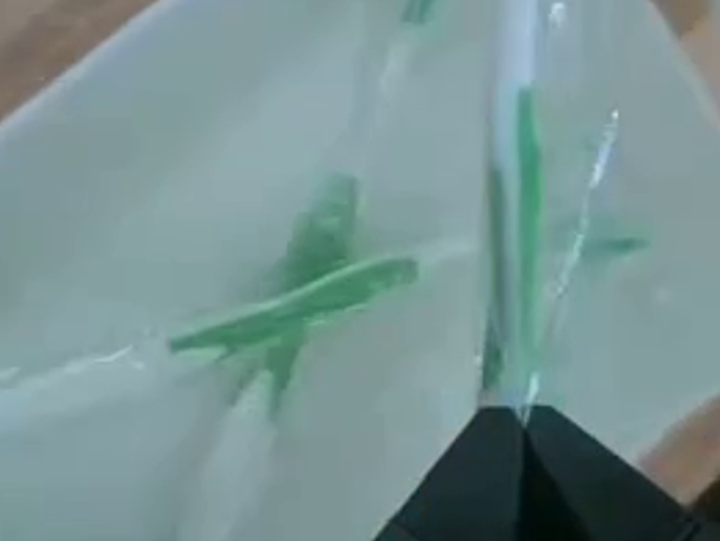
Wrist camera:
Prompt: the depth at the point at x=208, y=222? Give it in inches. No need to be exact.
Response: roughly 8 in

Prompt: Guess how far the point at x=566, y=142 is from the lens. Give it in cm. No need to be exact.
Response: roughly 24 cm

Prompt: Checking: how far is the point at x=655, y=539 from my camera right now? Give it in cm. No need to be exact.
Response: roughly 7 cm

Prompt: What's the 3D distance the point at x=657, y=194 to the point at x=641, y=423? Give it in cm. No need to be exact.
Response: roughly 7 cm

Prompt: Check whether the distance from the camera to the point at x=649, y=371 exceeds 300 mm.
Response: no

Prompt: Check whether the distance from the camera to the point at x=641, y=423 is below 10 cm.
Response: no

